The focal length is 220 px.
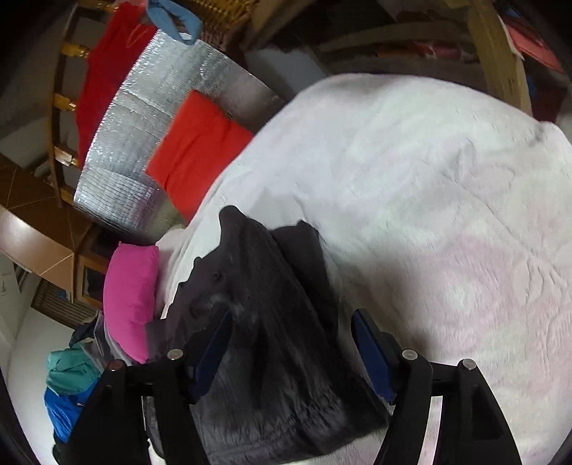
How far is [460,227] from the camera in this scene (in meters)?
0.129

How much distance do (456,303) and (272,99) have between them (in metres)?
0.975

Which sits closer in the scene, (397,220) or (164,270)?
(397,220)

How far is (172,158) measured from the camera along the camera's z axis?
2.407 ft

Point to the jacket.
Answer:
(272, 322)

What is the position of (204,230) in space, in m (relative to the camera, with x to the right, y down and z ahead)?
(-0.209, -0.051, 0.512)

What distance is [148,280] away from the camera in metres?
0.535

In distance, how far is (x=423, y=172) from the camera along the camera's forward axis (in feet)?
0.546

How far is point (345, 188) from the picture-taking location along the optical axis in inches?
9.17

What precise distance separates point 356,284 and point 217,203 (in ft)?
1.490

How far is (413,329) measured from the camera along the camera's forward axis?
0.131 m

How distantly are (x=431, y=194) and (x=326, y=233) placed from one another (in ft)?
0.375

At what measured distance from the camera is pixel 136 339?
514 mm

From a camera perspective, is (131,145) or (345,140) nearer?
(345,140)

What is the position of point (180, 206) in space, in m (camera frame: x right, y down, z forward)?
(-0.424, -0.173, 0.767)

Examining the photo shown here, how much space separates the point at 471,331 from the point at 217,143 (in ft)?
2.617

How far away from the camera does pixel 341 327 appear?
173 millimetres

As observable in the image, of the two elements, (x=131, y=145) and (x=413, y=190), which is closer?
(x=413, y=190)
